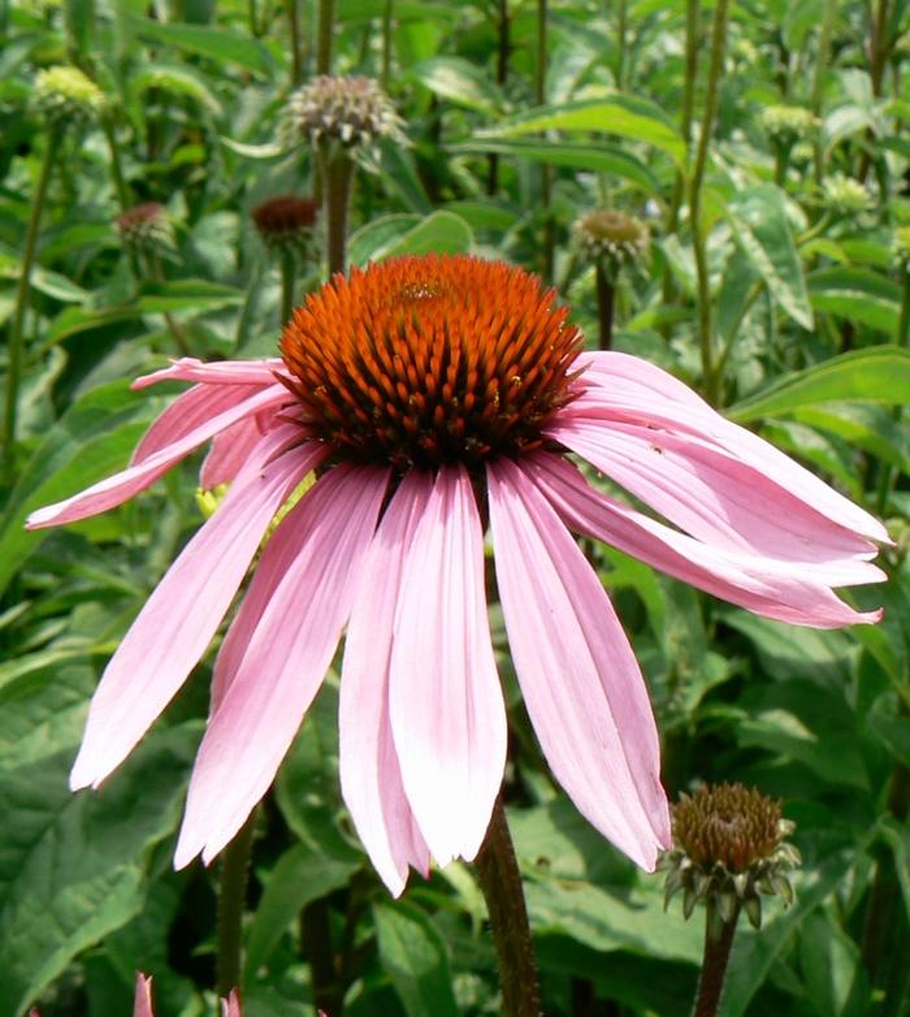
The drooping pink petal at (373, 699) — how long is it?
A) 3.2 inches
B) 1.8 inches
B) 1.8 inches
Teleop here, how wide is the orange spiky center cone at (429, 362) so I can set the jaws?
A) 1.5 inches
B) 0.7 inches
A) 1.5 inches
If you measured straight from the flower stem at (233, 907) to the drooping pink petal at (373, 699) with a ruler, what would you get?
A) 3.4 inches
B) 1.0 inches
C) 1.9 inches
A) 3.4 inches
